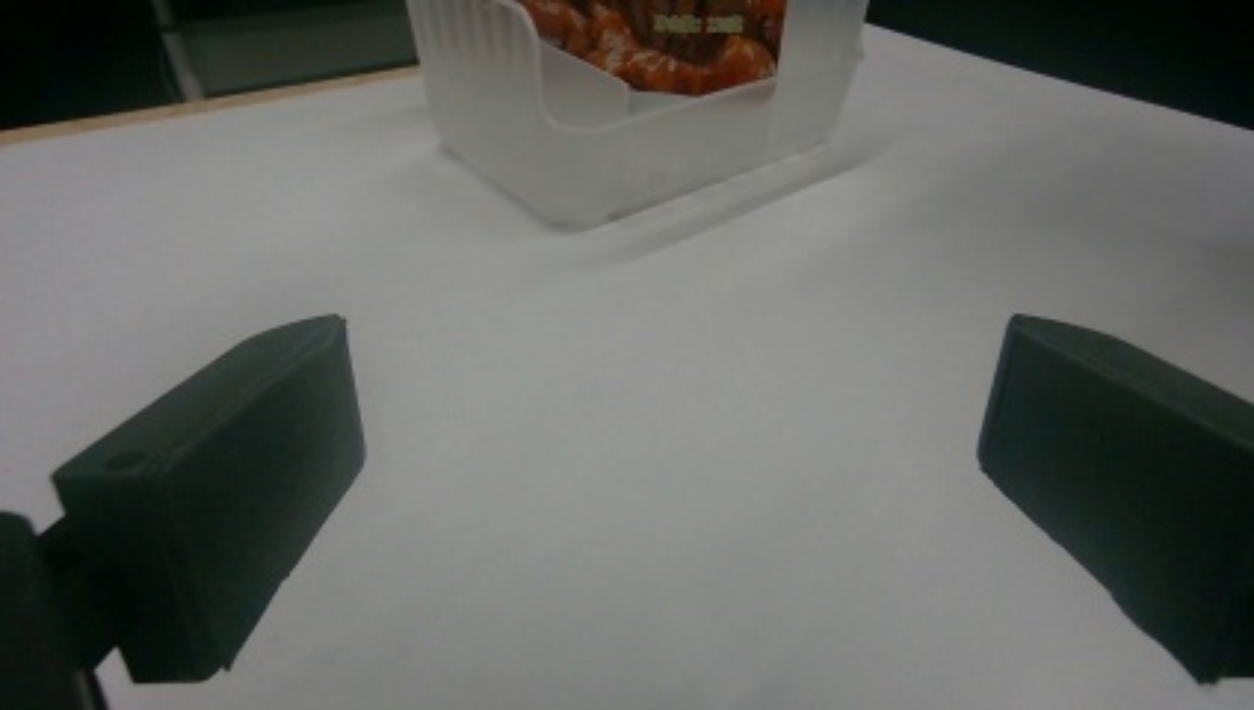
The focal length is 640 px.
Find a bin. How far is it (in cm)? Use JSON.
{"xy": [622, 140], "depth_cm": 27.9}
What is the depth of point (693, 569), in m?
0.171
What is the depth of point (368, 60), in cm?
181.7
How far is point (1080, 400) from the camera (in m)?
0.071
